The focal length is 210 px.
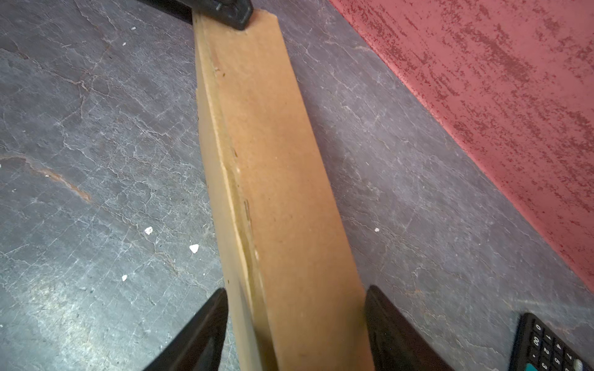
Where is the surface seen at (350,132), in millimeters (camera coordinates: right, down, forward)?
(96, -73, 347)

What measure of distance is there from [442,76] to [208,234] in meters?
0.49

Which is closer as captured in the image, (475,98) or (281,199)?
(281,199)

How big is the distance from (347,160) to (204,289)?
9.76 inches

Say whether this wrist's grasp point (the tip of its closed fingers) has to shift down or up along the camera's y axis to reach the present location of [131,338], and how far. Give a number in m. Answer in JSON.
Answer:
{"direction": "down", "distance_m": 0.083}

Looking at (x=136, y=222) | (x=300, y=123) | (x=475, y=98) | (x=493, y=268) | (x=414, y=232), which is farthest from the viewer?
(x=475, y=98)

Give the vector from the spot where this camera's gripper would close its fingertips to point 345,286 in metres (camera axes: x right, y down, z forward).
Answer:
(0.024, -0.005, 0.000)

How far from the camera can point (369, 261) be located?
0.931 ft

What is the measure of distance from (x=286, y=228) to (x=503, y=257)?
0.47m

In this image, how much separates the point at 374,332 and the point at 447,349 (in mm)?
309

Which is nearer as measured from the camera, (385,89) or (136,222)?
(136,222)

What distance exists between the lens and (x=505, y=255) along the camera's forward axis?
0.37 meters

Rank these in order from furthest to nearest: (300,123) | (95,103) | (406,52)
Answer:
(406,52), (95,103), (300,123)

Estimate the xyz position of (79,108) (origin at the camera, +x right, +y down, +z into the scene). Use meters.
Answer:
(-0.240, -0.075, 0.233)

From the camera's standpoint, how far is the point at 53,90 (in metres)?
0.23

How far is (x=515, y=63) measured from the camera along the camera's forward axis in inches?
12.95

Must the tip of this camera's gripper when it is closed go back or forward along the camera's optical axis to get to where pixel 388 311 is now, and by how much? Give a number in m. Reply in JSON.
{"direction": "back", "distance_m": 0.018}

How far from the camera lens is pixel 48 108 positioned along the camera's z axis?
22.3 cm

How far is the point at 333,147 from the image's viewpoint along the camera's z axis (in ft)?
1.07

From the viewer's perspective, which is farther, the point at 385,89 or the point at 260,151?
the point at 385,89

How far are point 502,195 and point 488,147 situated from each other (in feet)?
0.32

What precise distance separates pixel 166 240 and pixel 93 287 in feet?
0.21

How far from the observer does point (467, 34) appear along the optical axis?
34.7 centimetres

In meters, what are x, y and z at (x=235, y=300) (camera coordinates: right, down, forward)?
(-0.036, 0.071, 0.130)

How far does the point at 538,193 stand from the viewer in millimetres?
403

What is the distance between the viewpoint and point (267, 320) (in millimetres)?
80

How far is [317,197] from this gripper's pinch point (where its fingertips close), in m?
0.04
